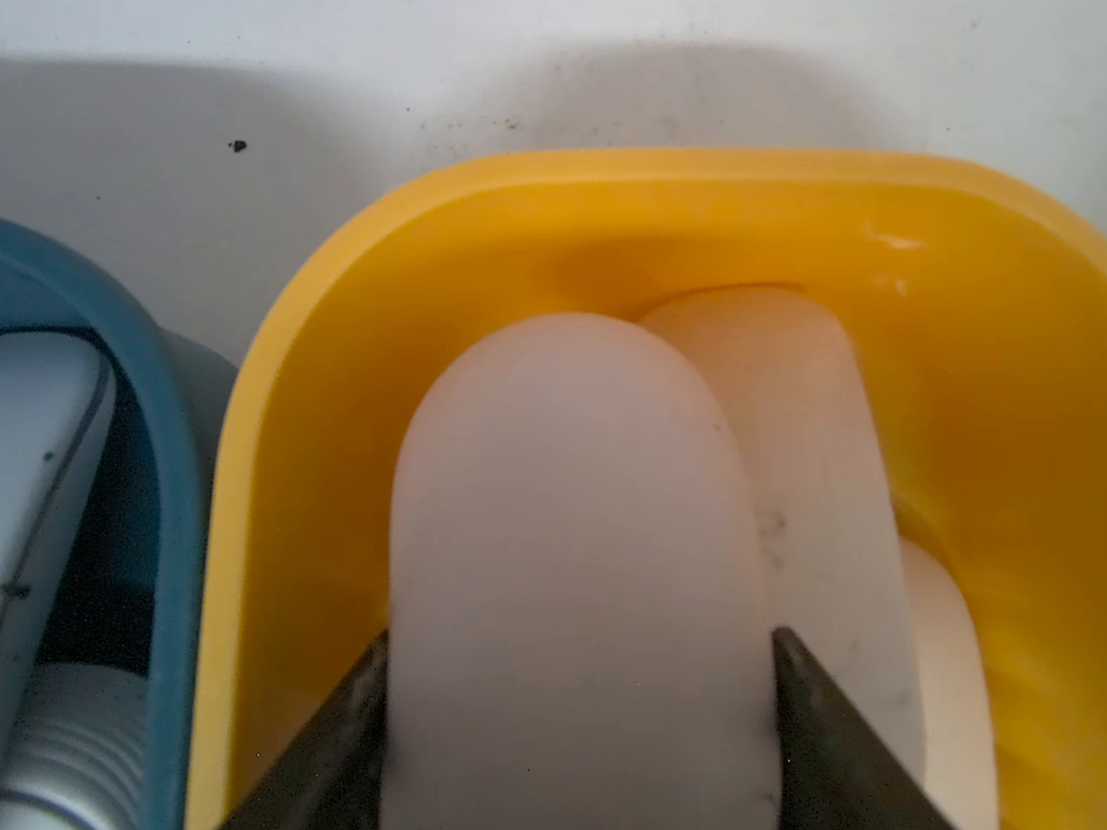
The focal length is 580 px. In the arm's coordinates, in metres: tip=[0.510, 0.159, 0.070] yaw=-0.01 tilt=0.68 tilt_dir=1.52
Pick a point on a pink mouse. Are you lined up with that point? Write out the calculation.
Pink mouse: pixel (570, 499)
Where the gripper would land if it went straight down: (590, 659)
Error right in the picture ≈ -0.003 m
Error up in the picture ≈ 0.025 m
Picture right, in the arm's axes = (cos(yaw), sin(yaw)) = (cos(-0.01), sin(-0.01)) = (1.000, -0.010)
Picture up, in the arm's axes = (-sin(yaw), cos(yaw)) = (0.010, 1.000)
Move = error right × picture right + error up × picture up = -0.003 × (1.000, -0.010) + 0.025 × (0.010, 1.000) = (-0.003, 0.025) m
New position = tip + move = (0.510, 0.159) + (-0.003, 0.025) = (0.507, 0.184) m
Length of the move = √((-0.003)² + 0.025²) = 0.025 m
Lined up (within 0.02 m)? 0.025 ≥ 0.02, so no
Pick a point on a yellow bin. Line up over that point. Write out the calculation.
Yellow bin: pixel (1103, 356)
Where the gripper would land if it went straight down: (590, 659)
Error right in the picture ≈ 0.097 m
Error up in the picture ≈ 0.049 m
Picture right, in the arm's axes = (cos(yaw), sin(yaw)) = (cos(-0.01), sin(-0.01)) = (1.000, -0.010)
Picture up, in the arm's axes = (-sin(yaw), cos(yaw)) = (0.010, 1.000)
Move = error right × picture right + error up × picture up = 0.097 × (1.000, -0.010) + 0.049 × (0.010, 1.000) = (0.097, 0.048) m
New position = tip + move = (0.510, 0.159) + (0.097, 0.048) = (0.607, 0.207) m
Length of the move = √(0.097² + 0.048²) = 0.108 m
Lined up before the move (within 0.02 m)? 0.108 ≥ 0.02, so no
